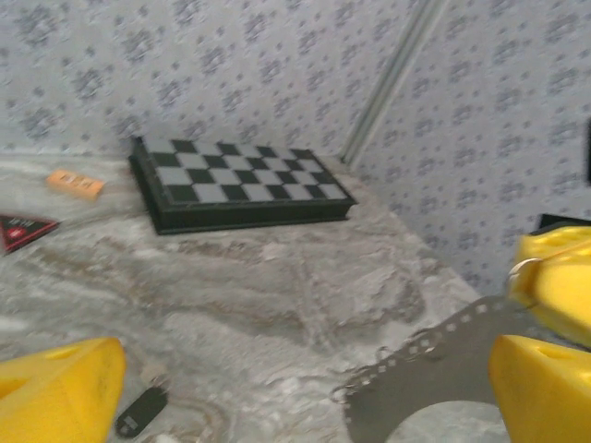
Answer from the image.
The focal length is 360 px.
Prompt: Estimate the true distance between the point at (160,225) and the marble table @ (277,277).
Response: 170 mm.

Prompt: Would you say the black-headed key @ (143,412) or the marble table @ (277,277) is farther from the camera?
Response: The marble table.

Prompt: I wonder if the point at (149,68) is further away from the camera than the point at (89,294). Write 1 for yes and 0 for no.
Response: 1

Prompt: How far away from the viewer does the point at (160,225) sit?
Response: 473 mm.

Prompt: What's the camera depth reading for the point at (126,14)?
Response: 471 mm.

